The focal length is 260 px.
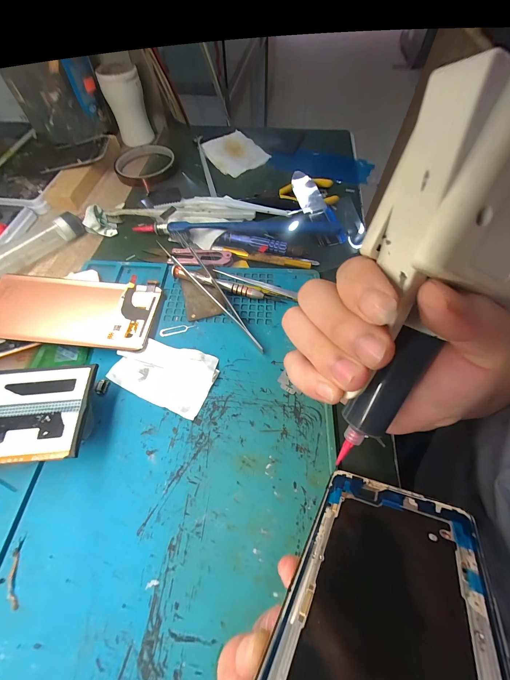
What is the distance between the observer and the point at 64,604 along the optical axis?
149mm

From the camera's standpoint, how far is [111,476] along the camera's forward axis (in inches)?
7.17

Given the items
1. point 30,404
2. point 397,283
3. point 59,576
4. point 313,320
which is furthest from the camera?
point 30,404

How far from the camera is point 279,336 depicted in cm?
23.4

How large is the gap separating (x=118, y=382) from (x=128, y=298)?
0.082 meters

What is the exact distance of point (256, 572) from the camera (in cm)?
15.6

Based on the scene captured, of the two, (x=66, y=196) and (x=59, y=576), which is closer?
(x=59, y=576)

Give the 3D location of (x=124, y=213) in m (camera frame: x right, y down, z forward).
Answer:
(-0.155, -0.150, 0.309)

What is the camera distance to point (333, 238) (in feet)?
0.957

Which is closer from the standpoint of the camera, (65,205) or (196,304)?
(196,304)

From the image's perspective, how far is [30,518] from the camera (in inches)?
6.70

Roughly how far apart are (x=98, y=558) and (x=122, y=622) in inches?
1.39

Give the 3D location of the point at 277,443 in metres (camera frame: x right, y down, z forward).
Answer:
(0.016, 0.076, 0.191)

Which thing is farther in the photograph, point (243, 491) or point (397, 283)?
point (243, 491)

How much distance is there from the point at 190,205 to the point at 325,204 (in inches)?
6.44

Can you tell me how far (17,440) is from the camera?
0.169 m

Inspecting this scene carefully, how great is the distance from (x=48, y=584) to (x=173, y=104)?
0.577 metres

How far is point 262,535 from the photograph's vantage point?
6.47 inches

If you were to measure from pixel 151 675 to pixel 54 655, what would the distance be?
0.054 meters

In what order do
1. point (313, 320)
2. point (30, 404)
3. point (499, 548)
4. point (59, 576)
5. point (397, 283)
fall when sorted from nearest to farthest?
point (397, 283)
point (313, 320)
point (59, 576)
point (30, 404)
point (499, 548)

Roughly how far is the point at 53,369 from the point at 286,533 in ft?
0.656

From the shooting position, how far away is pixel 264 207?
1.033ft

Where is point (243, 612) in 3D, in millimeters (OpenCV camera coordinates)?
(-6, 154, 147)
